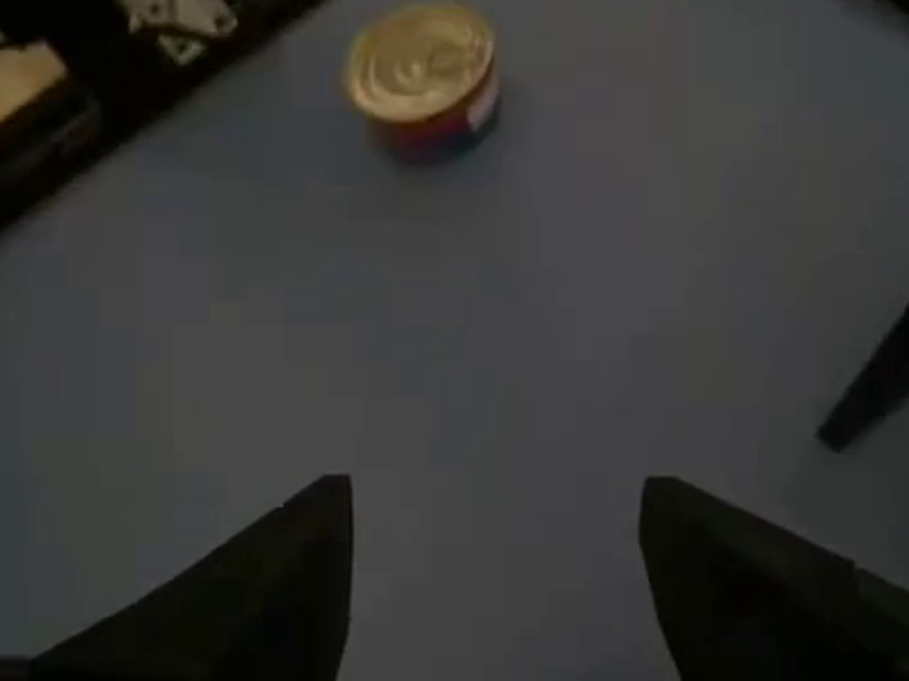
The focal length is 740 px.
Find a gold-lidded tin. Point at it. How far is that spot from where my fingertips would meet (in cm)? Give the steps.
Where the fingertips would meet: at (507, 499), depth ≈ 10.9 cm
Gold-lidded tin: at (421, 83), depth ≈ 40.5 cm
Ahead = object depth - fingertip depth = 40.5 - 10.9 = 29.6 cm
Right of the fingertips ≈ -1.8 cm
Down from the fingertips ≈ -17.7 cm
Distance = √(ahead² + right² + down²) = √(29.6² + (-1.8)² + (-17.7)²) = 34.5 cm
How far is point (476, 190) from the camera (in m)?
0.418
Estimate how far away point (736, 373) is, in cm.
34.0
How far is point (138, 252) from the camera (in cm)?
46.5
